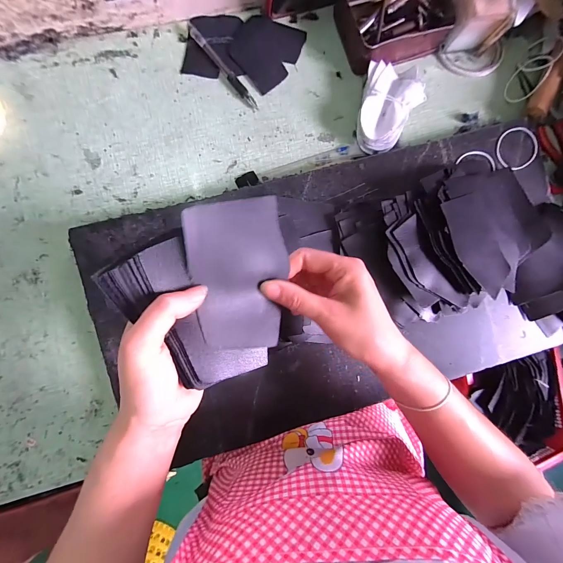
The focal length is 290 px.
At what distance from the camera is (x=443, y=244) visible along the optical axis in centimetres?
32.1

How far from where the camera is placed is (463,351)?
38.3 cm

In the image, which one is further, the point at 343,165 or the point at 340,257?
the point at 343,165

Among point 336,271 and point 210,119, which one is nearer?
point 336,271

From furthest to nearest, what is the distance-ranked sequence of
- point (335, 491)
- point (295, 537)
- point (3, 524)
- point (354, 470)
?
point (3, 524) > point (354, 470) > point (335, 491) > point (295, 537)

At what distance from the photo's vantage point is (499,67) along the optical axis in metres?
0.414

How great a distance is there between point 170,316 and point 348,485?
17.9 cm

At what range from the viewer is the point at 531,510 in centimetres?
24.4

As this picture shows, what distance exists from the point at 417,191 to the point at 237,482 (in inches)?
13.88

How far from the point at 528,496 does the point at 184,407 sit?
0.982ft

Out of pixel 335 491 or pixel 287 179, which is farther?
pixel 287 179

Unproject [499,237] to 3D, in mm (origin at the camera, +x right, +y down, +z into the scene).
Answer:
(262, -52, 354)

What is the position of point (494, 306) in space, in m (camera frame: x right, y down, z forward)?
(0.277, 0.032, 0.382)

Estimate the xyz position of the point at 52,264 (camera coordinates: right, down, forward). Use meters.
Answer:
(-0.277, -0.021, 0.356)

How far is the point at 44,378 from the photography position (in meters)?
0.353

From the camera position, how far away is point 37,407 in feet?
1.154

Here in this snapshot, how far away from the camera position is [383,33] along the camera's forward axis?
14.66 inches

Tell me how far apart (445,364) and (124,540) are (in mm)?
375

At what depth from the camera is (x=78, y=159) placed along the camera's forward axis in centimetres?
36.1

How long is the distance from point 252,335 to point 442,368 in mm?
280

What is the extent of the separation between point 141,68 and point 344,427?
1.646 ft

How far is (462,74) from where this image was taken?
41.4 centimetres

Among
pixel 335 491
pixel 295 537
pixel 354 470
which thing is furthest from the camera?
pixel 354 470
